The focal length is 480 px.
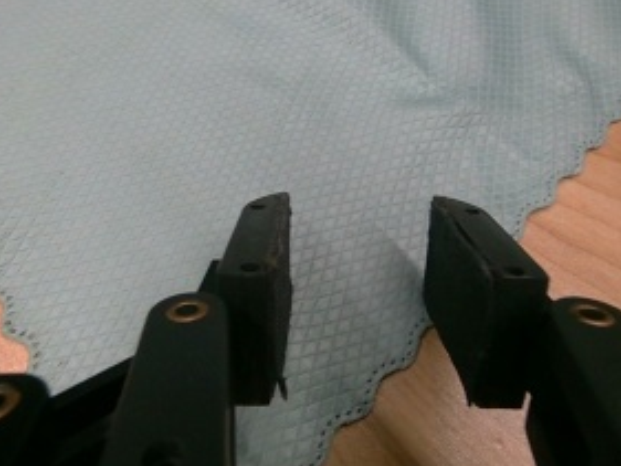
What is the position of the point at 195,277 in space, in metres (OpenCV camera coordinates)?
(-0.026, 0.010, 0.110)

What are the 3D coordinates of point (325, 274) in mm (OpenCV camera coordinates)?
(4, 10, 113)

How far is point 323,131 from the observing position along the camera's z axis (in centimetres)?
13.2

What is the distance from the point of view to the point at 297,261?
0.375 feet

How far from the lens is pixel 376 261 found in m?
0.114

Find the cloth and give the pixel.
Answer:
(186, 89)

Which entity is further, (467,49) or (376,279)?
(467,49)

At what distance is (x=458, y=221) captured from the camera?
0.084 m

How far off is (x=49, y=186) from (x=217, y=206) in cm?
4.4

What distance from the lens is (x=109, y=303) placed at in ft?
0.359

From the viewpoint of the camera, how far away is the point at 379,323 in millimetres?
107

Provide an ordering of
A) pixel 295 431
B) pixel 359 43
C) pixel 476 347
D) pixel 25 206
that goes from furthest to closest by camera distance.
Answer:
1. pixel 359 43
2. pixel 25 206
3. pixel 295 431
4. pixel 476 347

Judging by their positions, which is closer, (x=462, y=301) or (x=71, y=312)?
(x=462, y=301)

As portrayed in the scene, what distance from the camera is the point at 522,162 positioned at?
12.8 centimetres

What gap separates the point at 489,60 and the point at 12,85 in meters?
0.143

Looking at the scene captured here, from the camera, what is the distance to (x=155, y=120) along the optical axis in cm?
13.4

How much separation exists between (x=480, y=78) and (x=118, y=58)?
0.359ft
